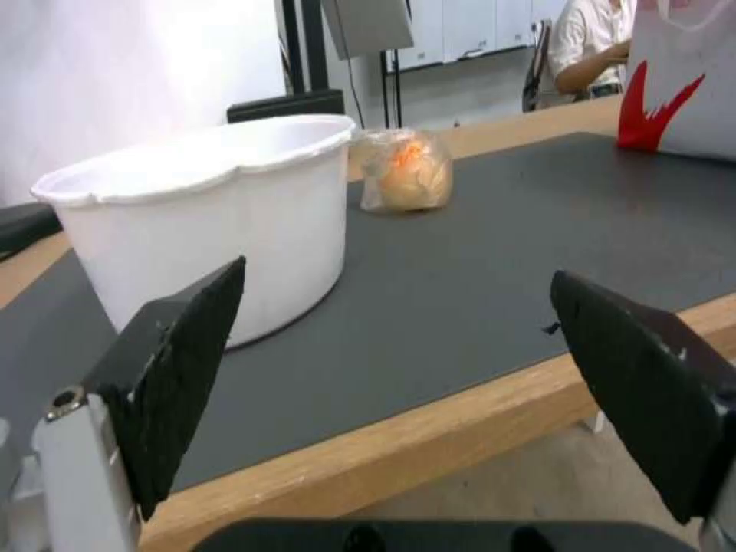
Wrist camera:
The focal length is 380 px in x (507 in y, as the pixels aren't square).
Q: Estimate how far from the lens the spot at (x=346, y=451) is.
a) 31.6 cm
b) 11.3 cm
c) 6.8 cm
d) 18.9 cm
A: d
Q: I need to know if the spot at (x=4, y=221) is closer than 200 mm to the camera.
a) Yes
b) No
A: b
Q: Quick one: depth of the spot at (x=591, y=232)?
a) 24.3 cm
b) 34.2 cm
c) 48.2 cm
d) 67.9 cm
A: b
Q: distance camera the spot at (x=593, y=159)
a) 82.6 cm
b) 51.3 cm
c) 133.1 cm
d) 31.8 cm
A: b
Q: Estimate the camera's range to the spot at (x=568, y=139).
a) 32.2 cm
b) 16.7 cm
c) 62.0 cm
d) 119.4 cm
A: c
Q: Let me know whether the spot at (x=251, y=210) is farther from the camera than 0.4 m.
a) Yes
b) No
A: b
